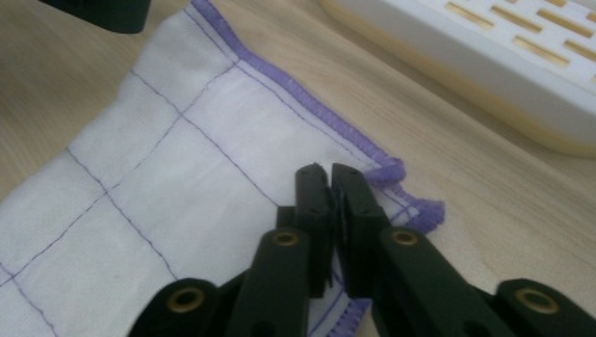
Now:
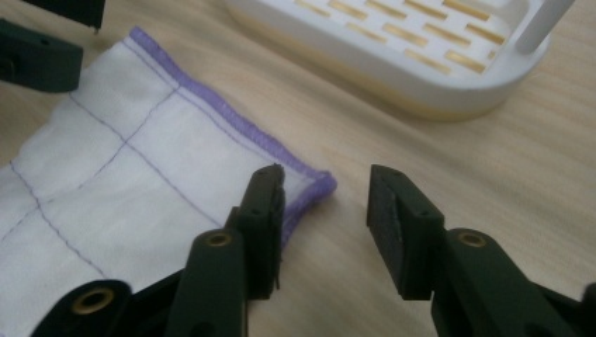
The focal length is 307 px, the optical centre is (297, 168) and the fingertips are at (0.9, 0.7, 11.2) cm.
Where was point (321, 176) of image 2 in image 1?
[428, 205]
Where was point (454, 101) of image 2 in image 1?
out of view
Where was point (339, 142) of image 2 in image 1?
[452, 167]
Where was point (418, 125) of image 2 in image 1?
[547, 158]
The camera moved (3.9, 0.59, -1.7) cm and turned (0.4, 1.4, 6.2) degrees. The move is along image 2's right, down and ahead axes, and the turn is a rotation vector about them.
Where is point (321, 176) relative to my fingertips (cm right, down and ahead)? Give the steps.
In image 1: (428, 205)
Lens distortion: small
With the camera's turn undone = (428, 205) rotated by (-0.4, -1.4, -6.2) degrees = (423, 193)
Parallax in x = 423 − 321 = 102 px
Pixels from centre = 423 − 297 = 126 px
Depth = (focal length × move right − pixels from centre × move ahead) / parallax = (307 × 3.9 − 126 × (-1.7)) / 102 = (1197.3 − (-214.2)) / 102 = 1411.5 / 102 = 13.8 cm
Right of the camera = (x − centre x) × depth / focal length = (321 − 297) × 13.8 / 307 = 1.1 cm
Down from the camera = (y − centre y) × depth / focal length = (176 − 168) × 13.8 / 307 = 0.4 cm
Offset = (right, down, depth) − fingertips = (1.1, 0.4, 13.8) − (0.9, 0.7, 11.2) = (0.2, -0.3, 2.6) cm
Between the fingers? no
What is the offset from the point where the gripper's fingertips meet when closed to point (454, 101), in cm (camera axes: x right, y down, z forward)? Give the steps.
In image 1: out of view, so can't triangulate
Estimated depth ≈ 12.0 cm
Right of the camera = (x − centre x) × depth / focal length = (454 − 297) × 12.0 / 307 = 6.1 cm
Down from the camera = (y − centre y) × depth / focal length = (101 − 168) × 12.0 / 307 = -2.6 cm
Offset = (right, down, depth) − fingertips = (6.1, -2.6, 12.0) − (0.9, 0.7, 11.2) = (5.2, -3.3, 0.8) cm
Between the fingers? no
